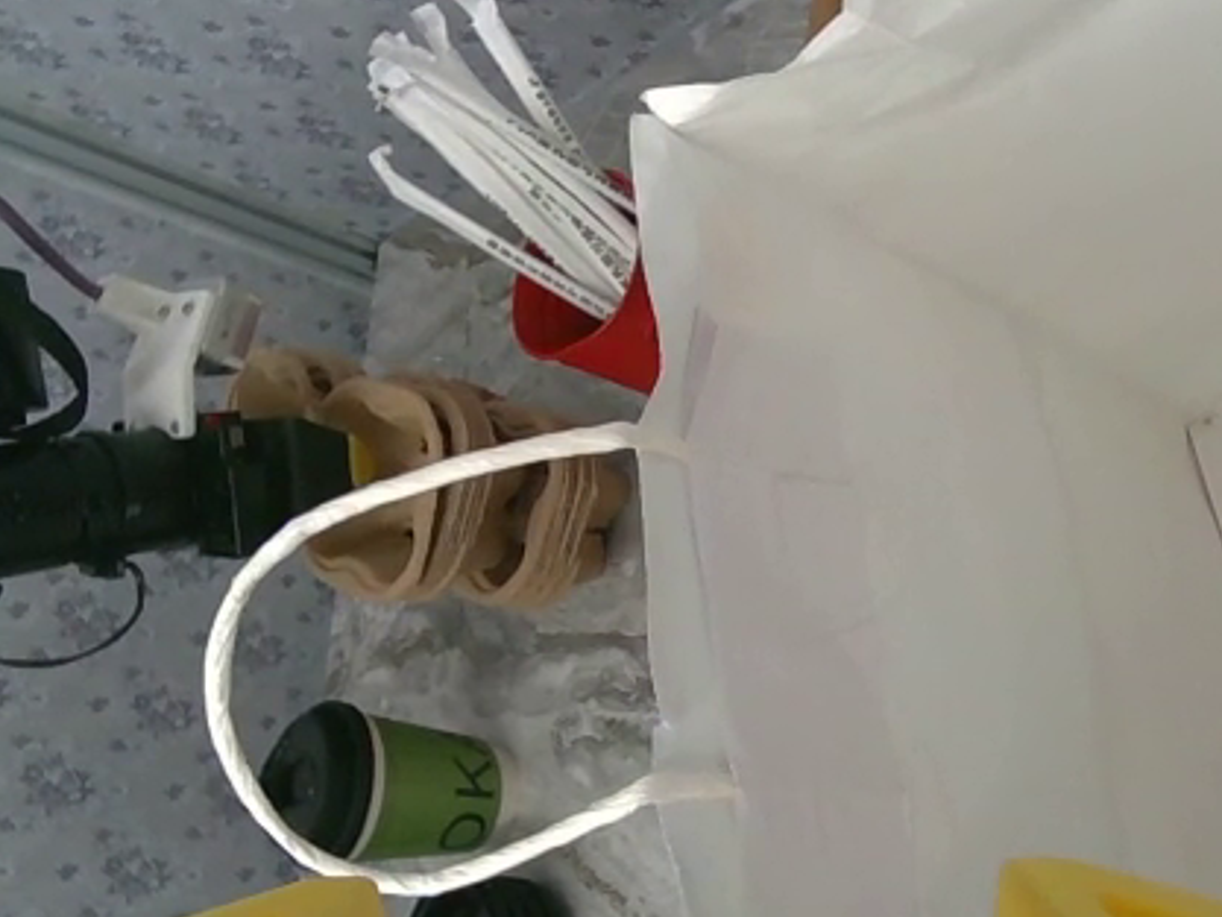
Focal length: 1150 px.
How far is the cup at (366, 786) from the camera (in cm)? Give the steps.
True span ≈ 13.2 cm
Opposite edges: (267, 759), (499, 823)
Span in pixels = √((499 − 267)² + (823 − 759)²) = 241 px
Distance from the camera = focal length × true span / span in pixels = 1150 × 13.2 / 241 = 63.0 cm
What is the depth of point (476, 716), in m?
0.714
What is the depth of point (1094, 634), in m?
0.288
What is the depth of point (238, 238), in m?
0.974
